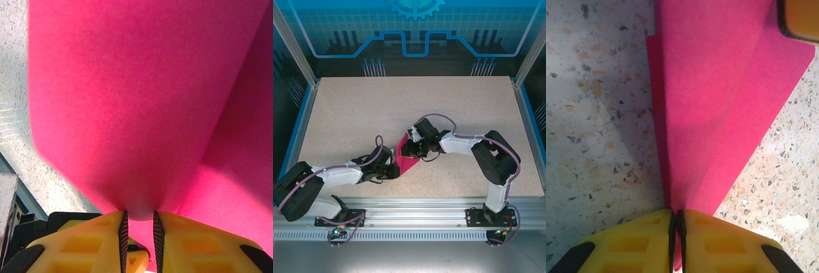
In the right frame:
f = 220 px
Query: Is the paper at x=715, y=103 left or right of the robot hand? Reply in plain English.
Result: Hmm, right.
Query: Seen from my wrist camera, is the paper at x=715, y=103 above or below my line, and how far (inches)? Reply in plain English.
Result: Approximately 1.7 inches up.
Query: How much more must the gripper move forward for its fingers to be level with the paper at x=715, y=103 (inches)? Reply in plain English.
Result: Looks like 1.0 inches.
